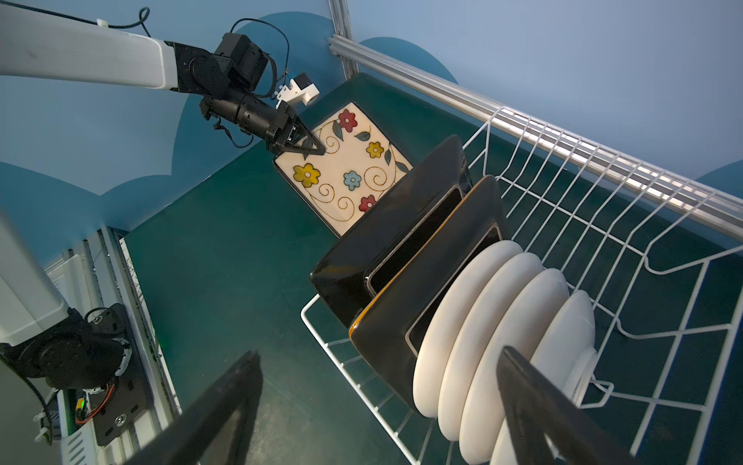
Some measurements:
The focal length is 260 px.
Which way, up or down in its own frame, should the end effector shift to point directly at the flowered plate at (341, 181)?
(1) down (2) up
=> (1)
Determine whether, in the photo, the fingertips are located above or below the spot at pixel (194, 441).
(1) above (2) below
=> (1)
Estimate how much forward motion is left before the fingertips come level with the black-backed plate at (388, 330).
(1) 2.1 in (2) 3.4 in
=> (2)
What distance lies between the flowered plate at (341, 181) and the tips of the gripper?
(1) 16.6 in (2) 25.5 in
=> (1)
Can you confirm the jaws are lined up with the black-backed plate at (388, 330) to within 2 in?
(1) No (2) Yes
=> (1)
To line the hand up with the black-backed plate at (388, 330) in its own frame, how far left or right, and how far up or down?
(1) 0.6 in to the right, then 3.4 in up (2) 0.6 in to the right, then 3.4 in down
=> (2)
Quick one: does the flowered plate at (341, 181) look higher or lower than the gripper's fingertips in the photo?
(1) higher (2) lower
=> (1)
